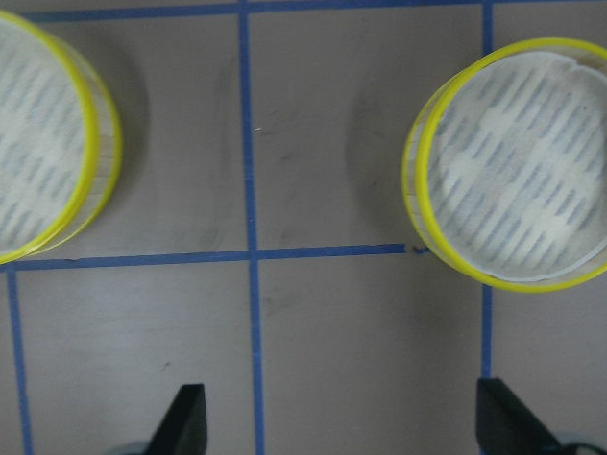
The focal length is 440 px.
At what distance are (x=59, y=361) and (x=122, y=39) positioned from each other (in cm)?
33.0

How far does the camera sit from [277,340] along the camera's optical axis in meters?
0.46

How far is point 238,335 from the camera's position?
0.46 m

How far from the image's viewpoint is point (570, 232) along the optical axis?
0.42 m

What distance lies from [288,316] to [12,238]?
0.27 m

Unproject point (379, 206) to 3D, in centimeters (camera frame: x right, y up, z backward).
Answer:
(7.7, 2.1, -44.4)

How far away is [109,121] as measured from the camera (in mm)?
407

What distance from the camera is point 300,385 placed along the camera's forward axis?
18.25 inches

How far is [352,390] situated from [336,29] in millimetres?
363

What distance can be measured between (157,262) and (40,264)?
0.12m

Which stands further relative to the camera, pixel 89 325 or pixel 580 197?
pixel 89 325

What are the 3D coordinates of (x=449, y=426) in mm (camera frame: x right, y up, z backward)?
(154, -211, -469)

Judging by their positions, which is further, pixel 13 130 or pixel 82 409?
pixel 82 409

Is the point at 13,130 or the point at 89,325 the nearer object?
the point at 13,130

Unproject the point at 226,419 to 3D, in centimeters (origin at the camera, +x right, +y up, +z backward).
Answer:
(-8.1, -20.1, -46.7)

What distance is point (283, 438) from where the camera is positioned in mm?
470

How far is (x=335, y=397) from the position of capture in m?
0.47

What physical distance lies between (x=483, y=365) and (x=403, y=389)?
87 mm

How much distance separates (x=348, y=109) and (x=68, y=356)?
1.246 feet

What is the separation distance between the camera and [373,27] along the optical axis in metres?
0.42

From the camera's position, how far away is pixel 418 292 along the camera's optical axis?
454mm
